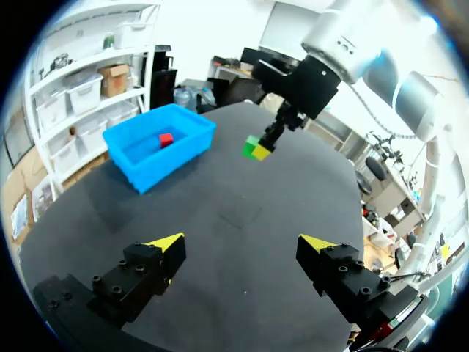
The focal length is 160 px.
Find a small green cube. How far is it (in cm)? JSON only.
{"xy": [251, 142], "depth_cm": 26.6}
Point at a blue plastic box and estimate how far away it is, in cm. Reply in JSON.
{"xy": [133, 141], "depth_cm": 31.4}
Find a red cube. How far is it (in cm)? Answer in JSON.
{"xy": [166, 139], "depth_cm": 32.1}
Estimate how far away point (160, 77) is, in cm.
116.8
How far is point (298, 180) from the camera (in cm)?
41.7
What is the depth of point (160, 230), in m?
0.214
